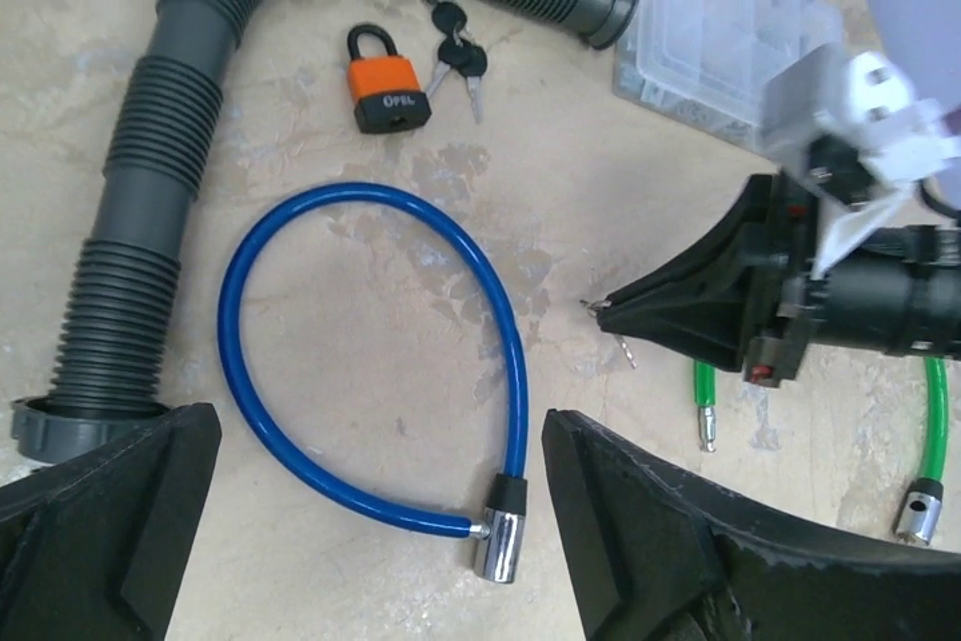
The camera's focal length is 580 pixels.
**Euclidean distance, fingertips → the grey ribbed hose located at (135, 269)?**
174 mm

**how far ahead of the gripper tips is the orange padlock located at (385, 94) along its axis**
256 mm

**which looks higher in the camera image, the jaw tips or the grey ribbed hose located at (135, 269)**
the grey ribbed hose located at (135, 269)

